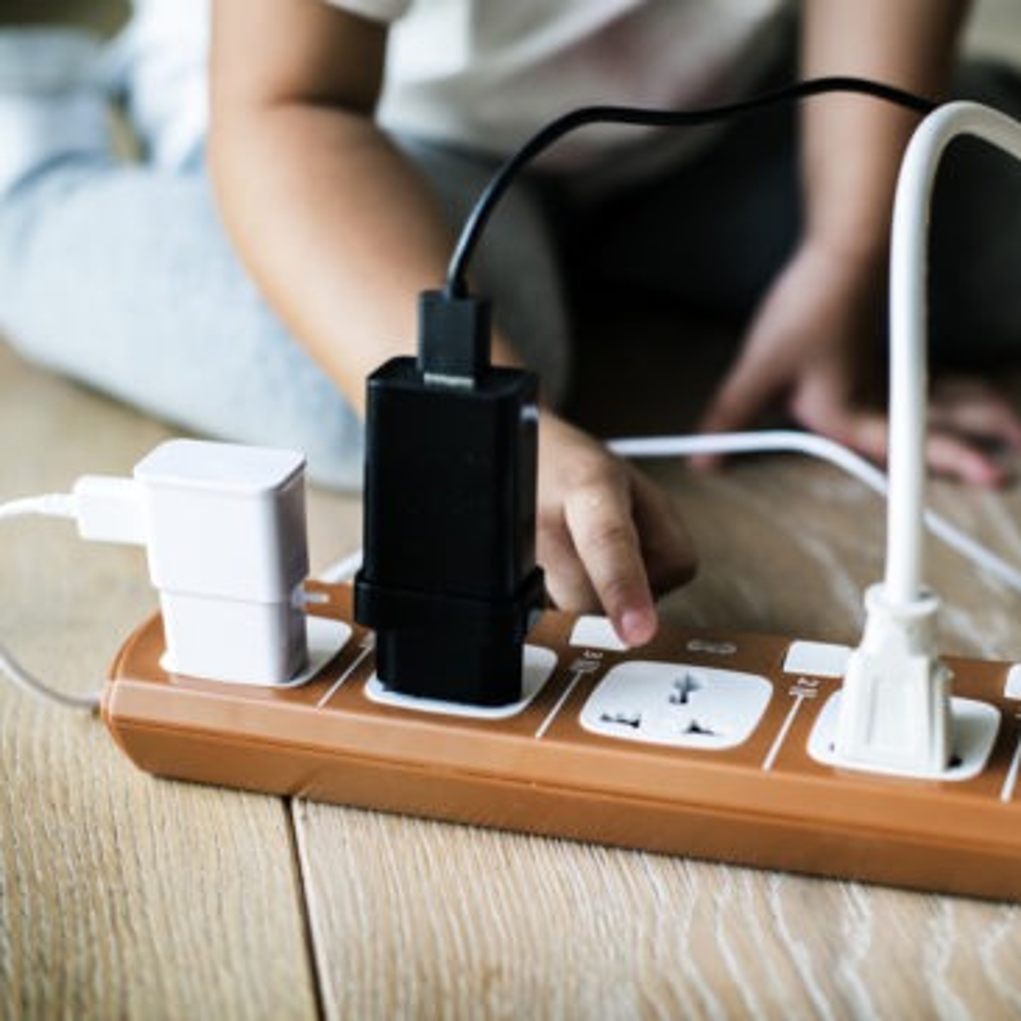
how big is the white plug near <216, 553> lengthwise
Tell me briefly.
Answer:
Estimated 2.7 inches.
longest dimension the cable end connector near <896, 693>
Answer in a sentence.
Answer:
I'd guess 1.8 inches.
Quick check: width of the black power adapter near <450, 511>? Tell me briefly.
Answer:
About 1.7 inches, judging by the image.
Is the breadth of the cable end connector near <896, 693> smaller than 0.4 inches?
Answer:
No
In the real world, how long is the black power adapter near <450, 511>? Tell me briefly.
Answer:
Maybe 4.0 inches.
